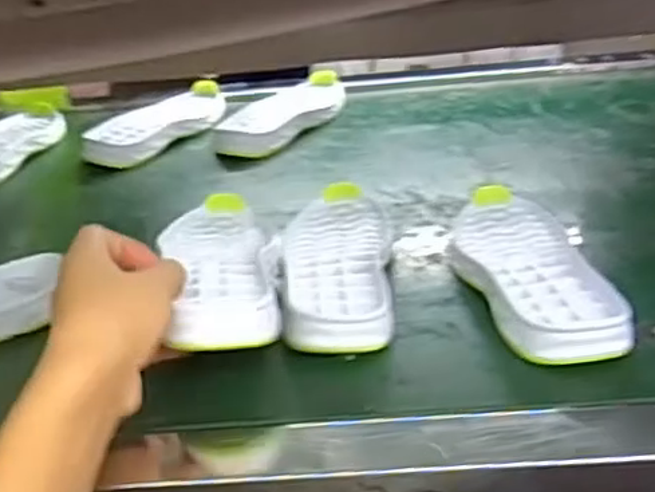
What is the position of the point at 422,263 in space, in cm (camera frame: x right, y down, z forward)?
(6.8, 1.5, 60.3)

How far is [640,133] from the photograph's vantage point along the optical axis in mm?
806

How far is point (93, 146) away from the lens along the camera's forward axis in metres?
0.854

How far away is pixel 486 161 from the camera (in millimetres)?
771

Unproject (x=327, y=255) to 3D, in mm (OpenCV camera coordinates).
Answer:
(-1, 9, 596)

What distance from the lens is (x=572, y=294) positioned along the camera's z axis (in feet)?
1.686

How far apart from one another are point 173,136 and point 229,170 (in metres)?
0.100

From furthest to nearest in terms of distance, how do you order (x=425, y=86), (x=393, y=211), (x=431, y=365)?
1. (x=425, y=86)
2. (x=393, y=211)
3. (x=431, y=365)

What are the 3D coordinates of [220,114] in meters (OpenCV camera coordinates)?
(-0.118, -0.138, 0.922)

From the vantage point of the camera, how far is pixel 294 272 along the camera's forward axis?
0.563 meters

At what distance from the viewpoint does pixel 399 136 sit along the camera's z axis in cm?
83.7

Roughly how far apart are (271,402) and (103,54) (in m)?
0.375

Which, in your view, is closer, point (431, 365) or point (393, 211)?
point (431, 365)

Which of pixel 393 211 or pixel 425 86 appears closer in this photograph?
pixel 393 211

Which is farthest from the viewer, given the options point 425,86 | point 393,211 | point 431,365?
point 425,86

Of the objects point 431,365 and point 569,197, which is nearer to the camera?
point 431,365

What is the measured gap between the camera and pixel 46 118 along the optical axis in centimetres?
97.1

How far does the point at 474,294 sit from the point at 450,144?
0.942 ft

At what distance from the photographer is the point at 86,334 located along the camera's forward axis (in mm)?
376

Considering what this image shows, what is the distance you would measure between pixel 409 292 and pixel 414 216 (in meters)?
0.129

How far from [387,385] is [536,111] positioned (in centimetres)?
49.1

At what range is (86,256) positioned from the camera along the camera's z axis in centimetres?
44.1

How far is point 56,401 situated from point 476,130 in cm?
59.3
